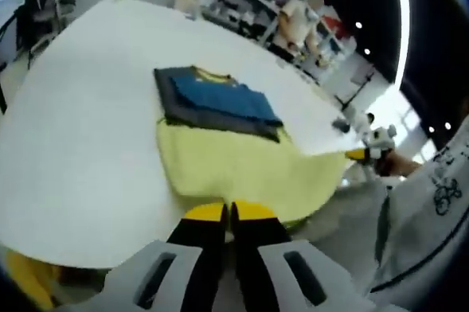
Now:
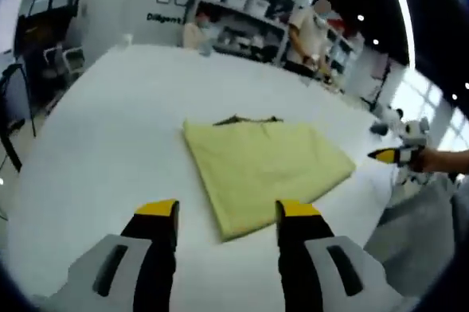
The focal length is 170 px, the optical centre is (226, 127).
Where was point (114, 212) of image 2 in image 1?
[102, 142]
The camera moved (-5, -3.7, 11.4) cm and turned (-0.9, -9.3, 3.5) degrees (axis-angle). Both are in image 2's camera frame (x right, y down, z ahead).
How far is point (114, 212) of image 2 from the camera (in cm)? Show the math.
Match in image 1: (102, 142)
Lens distortion: too large to triangulate
Estimated depth ~ 9.5 cm
